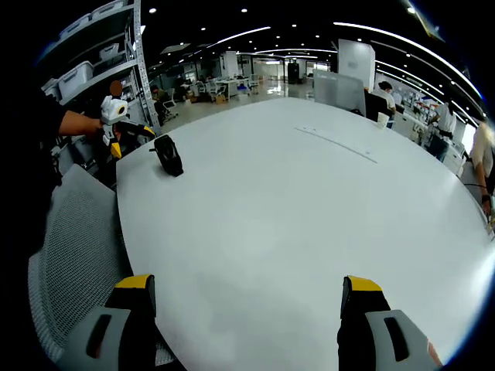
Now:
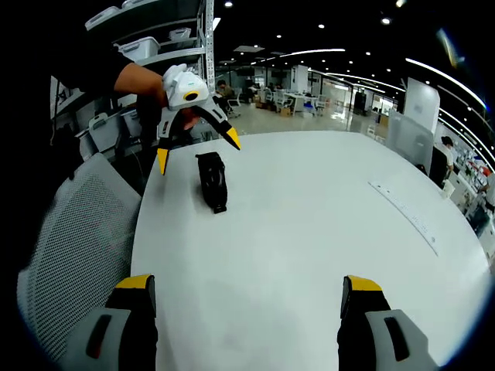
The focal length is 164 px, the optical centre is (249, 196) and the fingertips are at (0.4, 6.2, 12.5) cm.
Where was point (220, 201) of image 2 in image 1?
[177, 167]
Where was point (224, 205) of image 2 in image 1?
[181, 169]
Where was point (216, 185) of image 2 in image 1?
[172, 157]
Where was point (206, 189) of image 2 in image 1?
[165, 163]
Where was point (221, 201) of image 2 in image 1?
[178, 167]
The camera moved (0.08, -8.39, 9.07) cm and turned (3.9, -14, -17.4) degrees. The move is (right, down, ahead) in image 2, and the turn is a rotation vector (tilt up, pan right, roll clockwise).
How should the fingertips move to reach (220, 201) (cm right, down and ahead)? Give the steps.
In image 1: (177, 167)
Lens distortion: too large to triangulate
Depth by eye ~ 29.8 cm
Right of the camera ~ -5.5 cm
Down from the camera ~ 0.9 cm
Offset = (right, down, depth) - fingertips = (-5.5, 0.9, 29.8) - (0.4, 6.2, 12.5) = (-5.9, -5.3, 17.3) cm
Would closing now pinch that exact spot? no
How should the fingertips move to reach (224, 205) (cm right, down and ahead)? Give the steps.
In image 1: (181, 169)
Lens distortion: too large to triangulate
Depth by eye ~ 29.9 cm
Right of the camera ~ -4.7 cm
Down from the camera ~ 1.7 cm
Offset = (right, down, depth) - fingertips = (-4.7, 1.7, 29.9) - (0.4, 6.2, 12.5) = (-5.1, -4.5, 17.4) cm
Would closing now pinch that exact spot? no
